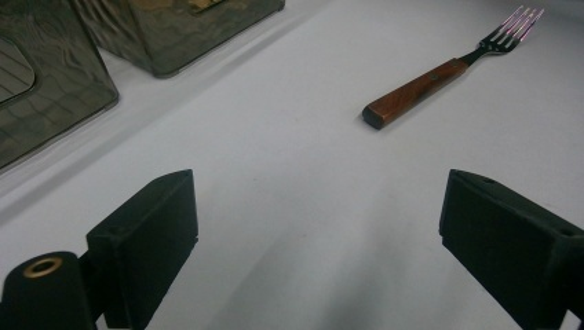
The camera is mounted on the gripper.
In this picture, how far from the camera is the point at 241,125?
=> Approximately 7.1 inches.
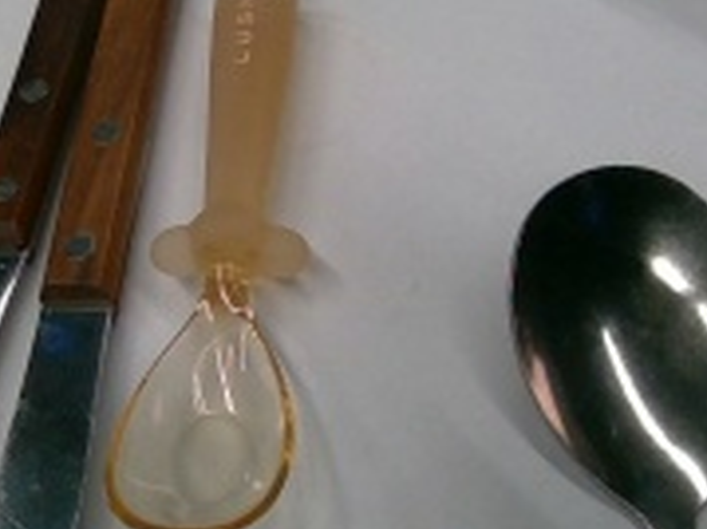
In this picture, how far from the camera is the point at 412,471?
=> Approximately 5.1 inches.
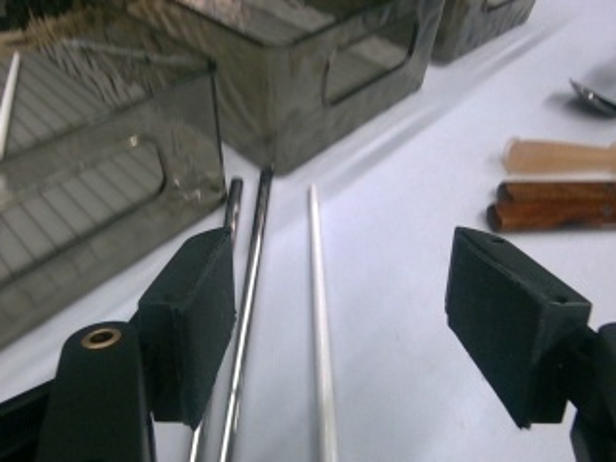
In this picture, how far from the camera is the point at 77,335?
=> Approximately 2.6 inches.
